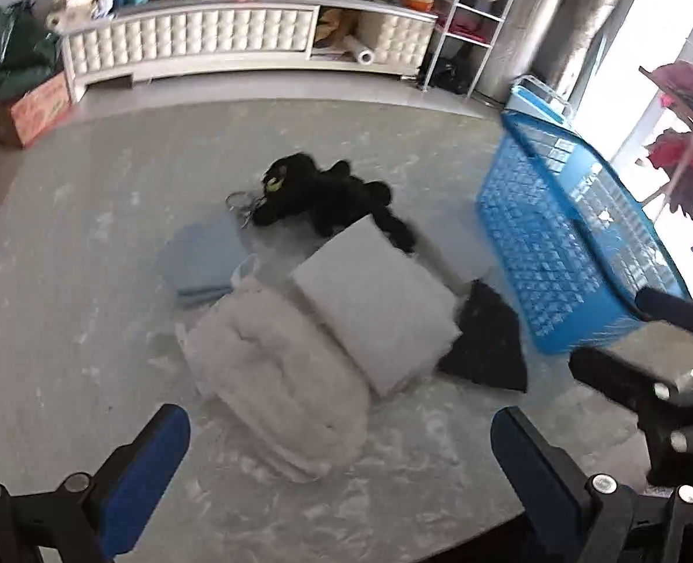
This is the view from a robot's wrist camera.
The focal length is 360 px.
### Does the point at [529, 43] fall at a range of less than 600 mm from the camera?
A: No
B: Yes
A

### How far back from the lens is the point at [302, 17]?
A: 699 mm
B: 393 mm
C: 1241 mm
D: 221 mm
C

### The point at [460, 63] is how far from the camera?
A: 1721 mm
B: 177 mm
C: 377 mm
D: 806 mm
A

### Which is further off, the point at [628, 393] or the point at [364, 417]?
A: the point at [628, 393]
B: the point at [364, 417]
B

### I'd like to know the distance between the point at [302, 17] and the point at [628, 393].
A: 1686 mm
B: 2638 mm
A

### What's the straight distance from the point at [558, 266] over to the point at [114, 229]?
A: 423 mm
B: 231 mm
C: 772 mm
D: 1409 mm
A

### Please estimate how far the point at [529, 43] lies from the point at [364, 417].
A: 2151 mm
B: 1294 mm
C: 779 mm
D: 469 mm
A

